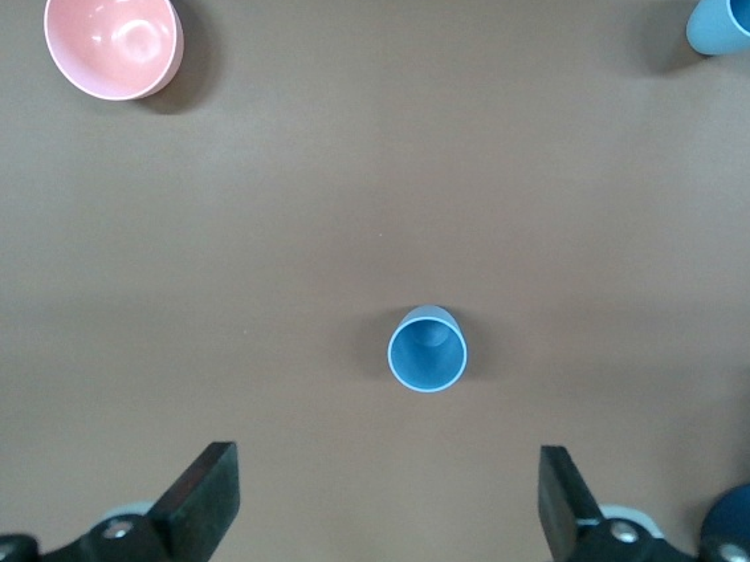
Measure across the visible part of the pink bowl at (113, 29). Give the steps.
Physical size: about 13.3 cm
Edges: (53, 60), (170, 1)
Size in the image = sqrt((170 - 53)^2 + (60 - 1)^2) = 131 px
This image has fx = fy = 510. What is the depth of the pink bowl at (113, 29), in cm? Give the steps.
Depth = focal length * physical size / size in the image = 510 * 13.3 / 131 = 51.8 cm
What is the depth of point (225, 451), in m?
0.140
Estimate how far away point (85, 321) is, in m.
0.623
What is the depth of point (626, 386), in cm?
61.7
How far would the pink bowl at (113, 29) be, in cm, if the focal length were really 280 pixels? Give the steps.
Depth = focal length * physical size / size in the image = 280 * 13.3 / 131 = 28.4 cm
